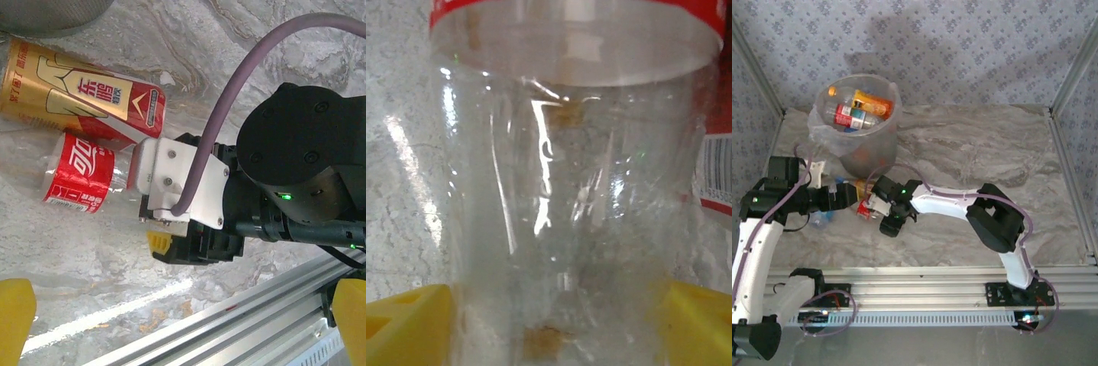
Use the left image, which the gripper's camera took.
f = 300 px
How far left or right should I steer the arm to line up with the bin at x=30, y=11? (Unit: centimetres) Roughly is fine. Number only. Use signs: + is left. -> +13
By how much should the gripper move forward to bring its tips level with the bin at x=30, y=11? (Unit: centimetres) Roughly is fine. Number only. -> 22
